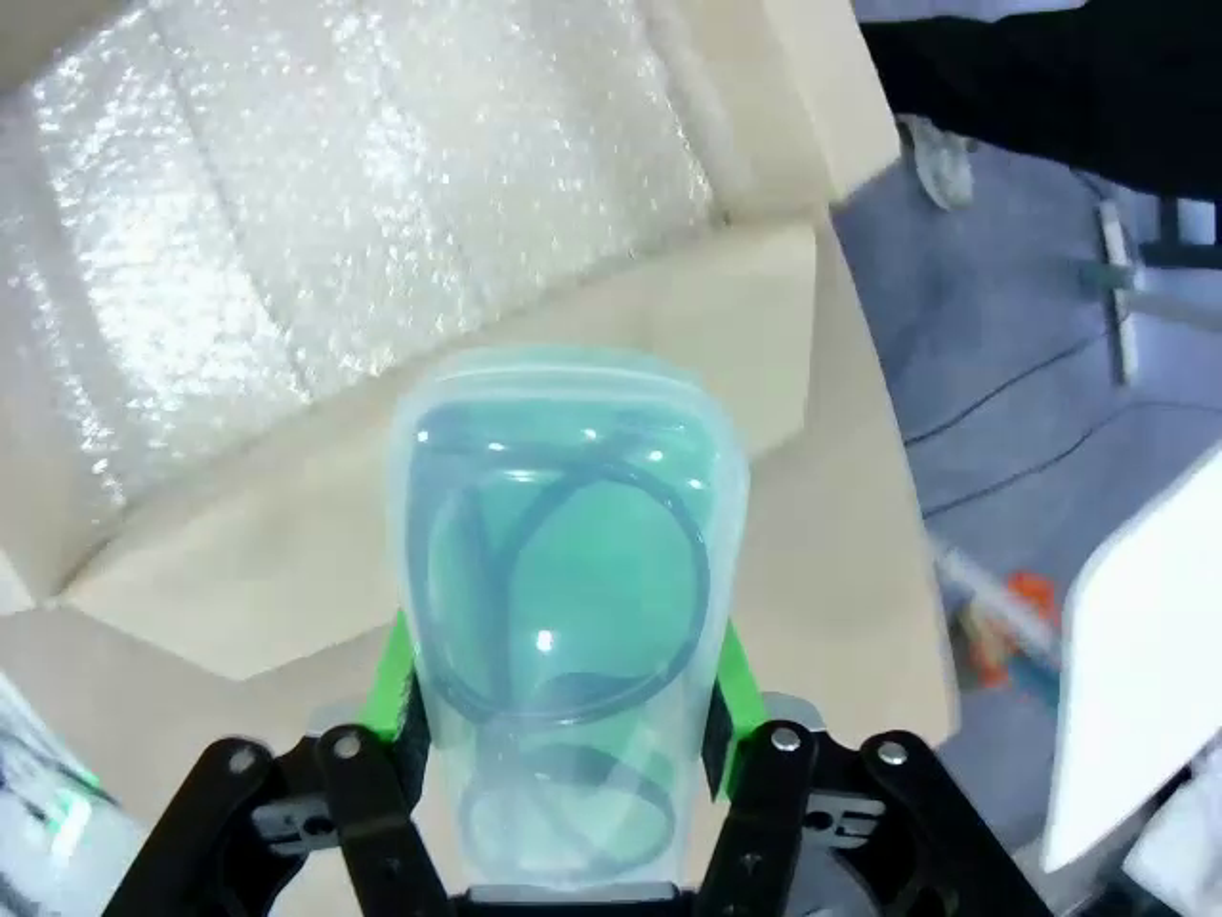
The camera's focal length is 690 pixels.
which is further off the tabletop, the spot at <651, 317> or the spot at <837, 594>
The spot at <651, 317>.

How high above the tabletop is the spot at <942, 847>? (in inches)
11.4 inches.

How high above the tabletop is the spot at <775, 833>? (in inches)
11.0 inches.

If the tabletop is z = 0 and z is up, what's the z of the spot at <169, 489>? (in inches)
0.8 inches.

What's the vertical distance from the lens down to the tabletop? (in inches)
13.0 inches.

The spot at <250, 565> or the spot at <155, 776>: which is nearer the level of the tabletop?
The spot at <155, 776>.

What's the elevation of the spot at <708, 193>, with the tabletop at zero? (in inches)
0.6 inches.

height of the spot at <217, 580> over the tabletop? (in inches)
3.3 inches.

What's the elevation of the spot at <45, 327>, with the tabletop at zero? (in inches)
0.7 inches.

